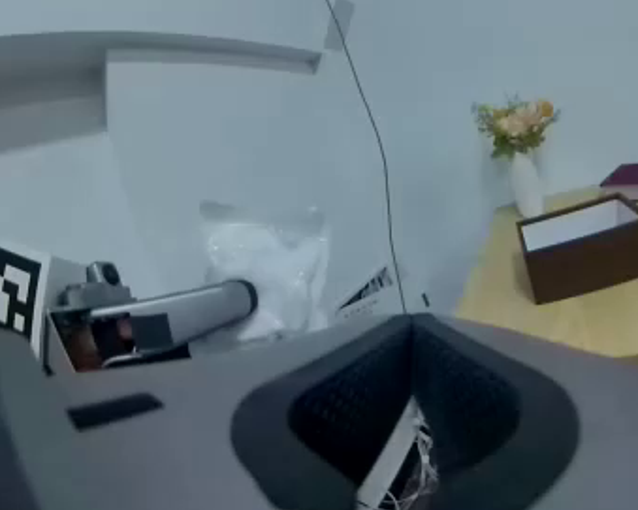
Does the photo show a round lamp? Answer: No.
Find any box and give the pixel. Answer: (x=590, y=247)
